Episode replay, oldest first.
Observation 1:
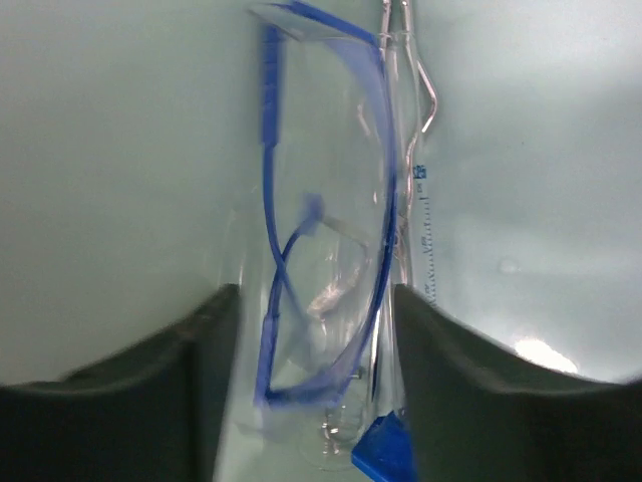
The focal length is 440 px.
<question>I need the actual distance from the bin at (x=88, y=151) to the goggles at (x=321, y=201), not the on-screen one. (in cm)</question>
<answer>~10 cm</answer>
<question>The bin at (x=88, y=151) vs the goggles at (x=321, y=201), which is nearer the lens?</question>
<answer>The bin.</answer>
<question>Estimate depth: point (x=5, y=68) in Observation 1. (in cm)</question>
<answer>Depth: 8 cm.</answer>
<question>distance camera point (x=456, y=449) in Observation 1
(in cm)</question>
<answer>8 cm.</answer>
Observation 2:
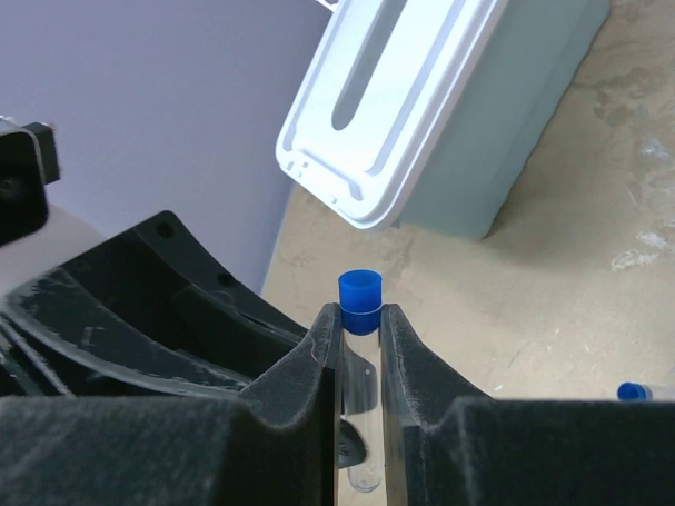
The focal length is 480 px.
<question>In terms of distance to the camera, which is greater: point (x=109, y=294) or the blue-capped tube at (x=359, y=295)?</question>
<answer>My answer is point (x=109, y=294).</answer>
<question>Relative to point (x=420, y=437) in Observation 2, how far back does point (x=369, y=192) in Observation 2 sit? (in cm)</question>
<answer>Just about 33 cm.</answer>
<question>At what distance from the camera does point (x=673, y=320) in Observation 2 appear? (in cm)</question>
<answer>The depth is 32 cm.</answer>
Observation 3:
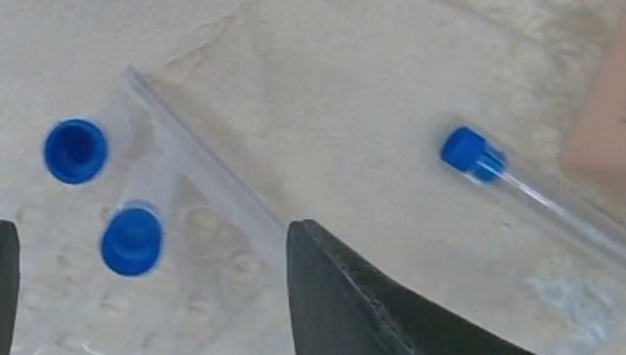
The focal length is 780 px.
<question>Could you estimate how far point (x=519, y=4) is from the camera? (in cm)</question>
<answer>The depth is 26 cm.</answer>
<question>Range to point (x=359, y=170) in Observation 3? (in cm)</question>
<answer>Estimated at 25 cm.</answer>
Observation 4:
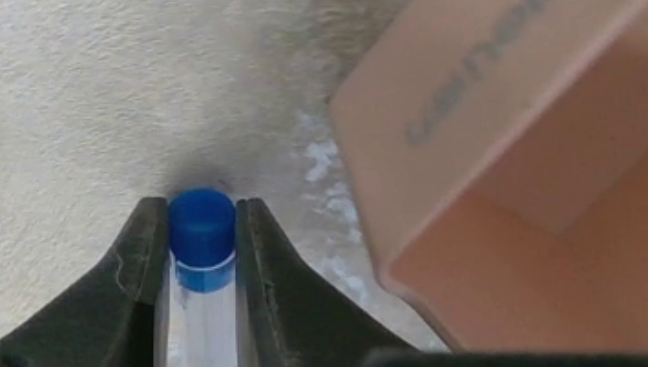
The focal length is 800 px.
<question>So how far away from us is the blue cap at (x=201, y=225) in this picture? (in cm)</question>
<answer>About 14 cm from the camera.</answer>
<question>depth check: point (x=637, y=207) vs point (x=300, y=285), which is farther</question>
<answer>Point (x=637, y=207), by depth.</answer>
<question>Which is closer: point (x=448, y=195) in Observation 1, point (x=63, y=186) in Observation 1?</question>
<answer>Point (x=63, y=186) in Observation 1 sits closer.</answer>
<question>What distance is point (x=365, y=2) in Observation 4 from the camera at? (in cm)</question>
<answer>14 cm from the camera.</answer>
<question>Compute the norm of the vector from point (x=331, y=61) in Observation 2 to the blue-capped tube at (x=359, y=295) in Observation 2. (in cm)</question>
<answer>About 38 cm apart.</answer>
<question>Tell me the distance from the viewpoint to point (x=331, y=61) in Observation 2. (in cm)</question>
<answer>Roughly 47 cm.</answer>
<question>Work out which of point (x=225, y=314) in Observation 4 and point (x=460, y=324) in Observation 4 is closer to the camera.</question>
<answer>I'd say point (x=460, y=324) in Observation 4.</answer>
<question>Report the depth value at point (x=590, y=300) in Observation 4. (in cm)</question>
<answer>Its depth is about 16 cm.</answer>
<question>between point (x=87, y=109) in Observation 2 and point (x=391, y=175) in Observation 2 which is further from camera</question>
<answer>Point (x=87, y=109) in Observation 2 is further away.</answer>
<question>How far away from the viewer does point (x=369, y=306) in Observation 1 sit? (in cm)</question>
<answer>20 cm or so.</answer>
